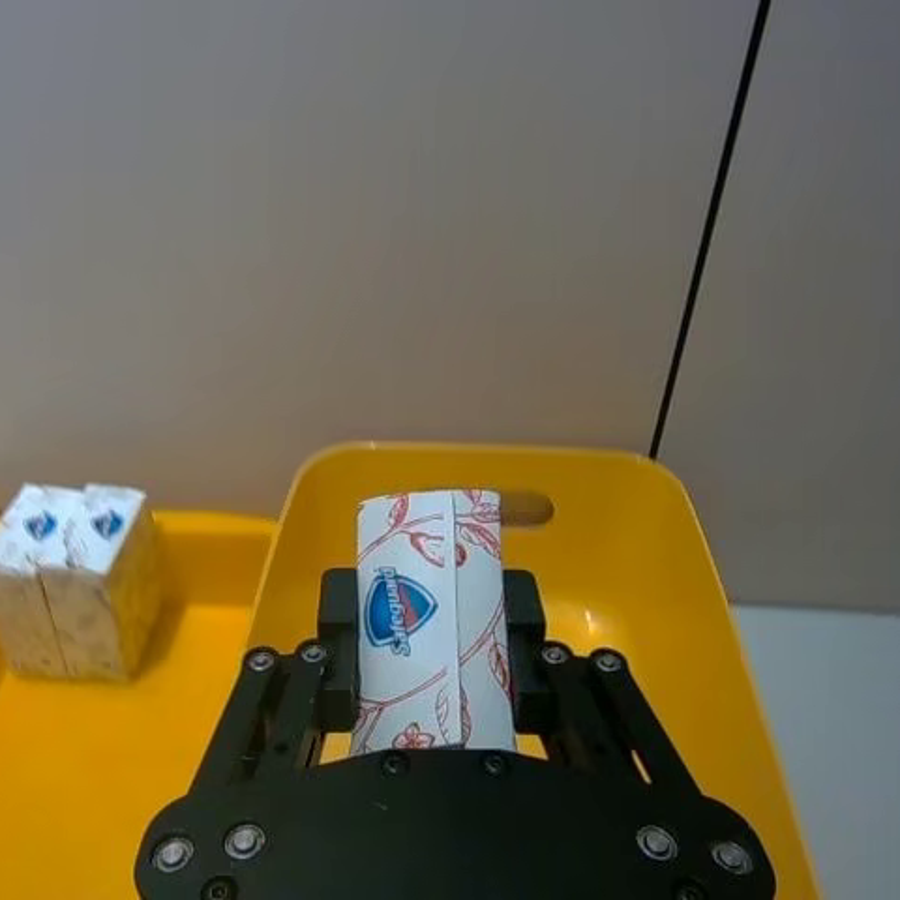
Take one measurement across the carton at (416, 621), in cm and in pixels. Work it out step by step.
Physical size ≈ 3.1 cm
Edge pixels: (359, 623), (507, 618)
Apparent size = √((507 - 359)² + (623 - 618)²) = 148 px
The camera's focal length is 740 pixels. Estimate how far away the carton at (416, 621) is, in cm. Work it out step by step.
Depth = focal length · physical size / apparent size = 740 · 3.1 / 148 = 15.5 cm
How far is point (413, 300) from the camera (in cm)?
35.5
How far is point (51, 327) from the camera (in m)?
0.387
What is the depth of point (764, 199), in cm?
30.6
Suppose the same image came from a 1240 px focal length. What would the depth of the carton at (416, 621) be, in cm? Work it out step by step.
Depth = focal length · physical size / apparent size = 1240 · 3.1 / 148 = 26.0 cm
